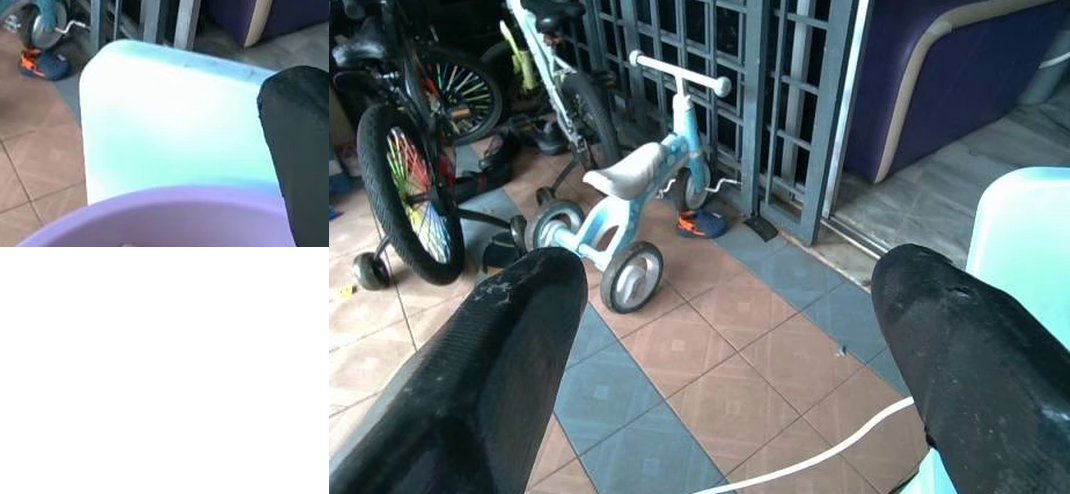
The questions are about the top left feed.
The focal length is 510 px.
The picture puts the spot at column 283, row 48 at a depth of 5 ft.
Of the spot at column 11, row 158 and the spot at column 140, row 129, the one nearer the lens is the spot at column 140, row 129.
From where the picture was taken, the spot at column 26, row 70 is about 4 ft away.
The z-distance from the camera to the spot at column 52, row 110 is 4 ft.
Of the two, the spot at column 127, row 246 and the spot at column 59, row 130, the farther is the spot at column 59, row 130.
The 3D distance between the spot at column 26, row 70 and the spot at column 11, row 158 comes to 1 ft.
A straight line from the spot at column 52, row 110 to the spot at column 127, row 246 would be 3 ft long.
